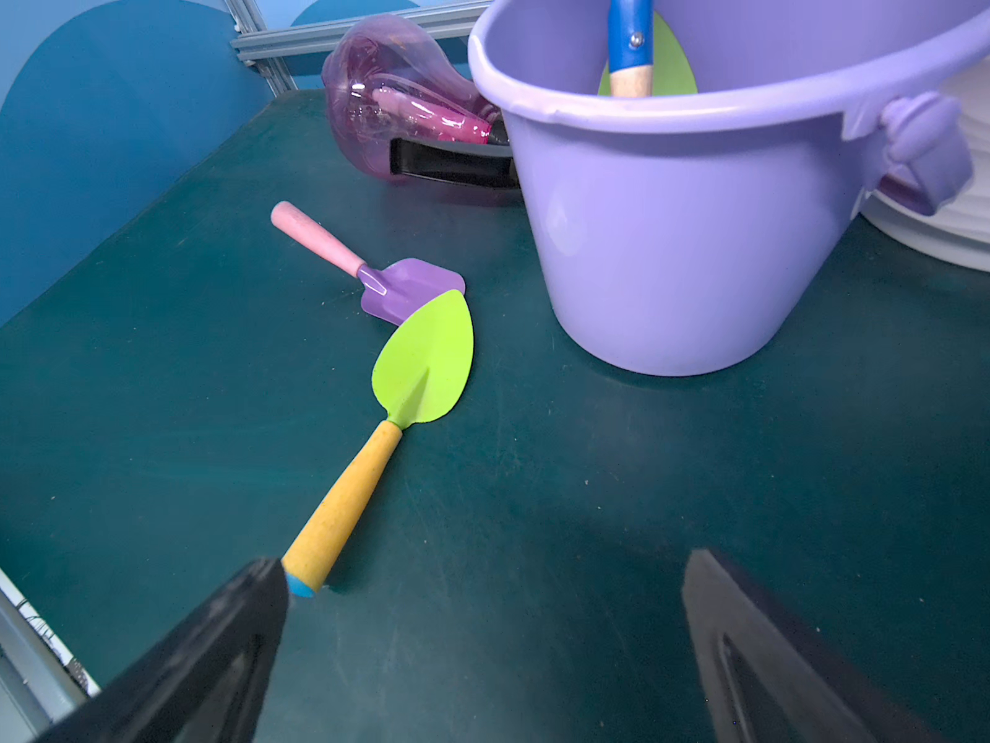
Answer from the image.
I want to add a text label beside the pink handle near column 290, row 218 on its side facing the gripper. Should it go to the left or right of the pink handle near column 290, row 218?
Right.

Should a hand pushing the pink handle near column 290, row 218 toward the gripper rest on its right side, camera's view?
No.

